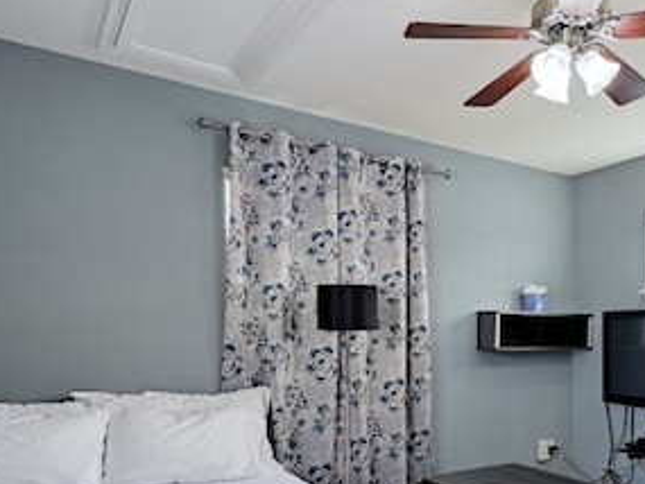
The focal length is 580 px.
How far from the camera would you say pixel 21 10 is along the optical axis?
270cm

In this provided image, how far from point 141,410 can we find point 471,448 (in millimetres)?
2217

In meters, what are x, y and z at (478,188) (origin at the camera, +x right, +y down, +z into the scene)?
(1.11, -0.35, 4.04)

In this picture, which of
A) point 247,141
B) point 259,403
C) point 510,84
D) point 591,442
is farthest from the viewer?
point 591,442

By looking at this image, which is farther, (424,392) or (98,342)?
(424,392)

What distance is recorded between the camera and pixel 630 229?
12.8 feet

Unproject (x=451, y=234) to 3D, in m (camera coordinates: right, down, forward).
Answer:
(0.89, -0.04, 3.90)

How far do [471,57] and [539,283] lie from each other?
2.09m

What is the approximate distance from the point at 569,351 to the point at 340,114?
2.44 meters

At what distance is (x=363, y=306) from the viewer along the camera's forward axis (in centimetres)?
302

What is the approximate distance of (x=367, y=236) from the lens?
3561 millimetres

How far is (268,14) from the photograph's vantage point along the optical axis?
254 cm

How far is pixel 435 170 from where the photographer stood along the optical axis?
385 cm

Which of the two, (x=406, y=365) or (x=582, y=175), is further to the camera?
(x=582, y=175)

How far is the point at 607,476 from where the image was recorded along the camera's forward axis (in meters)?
3.72

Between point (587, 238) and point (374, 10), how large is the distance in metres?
2.73

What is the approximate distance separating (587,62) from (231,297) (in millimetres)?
2007

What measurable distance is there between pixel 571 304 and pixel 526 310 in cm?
56

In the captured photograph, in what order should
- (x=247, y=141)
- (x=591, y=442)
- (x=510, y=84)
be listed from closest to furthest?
1. (x=510, y=84)
2. (x=247, y=141)
3. (x=591, y=442)

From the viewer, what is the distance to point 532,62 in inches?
78.5

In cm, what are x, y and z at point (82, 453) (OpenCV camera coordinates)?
(-90, 83, 232)

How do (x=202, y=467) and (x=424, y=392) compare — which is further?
(x=424, y=392)

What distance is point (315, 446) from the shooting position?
3.18m
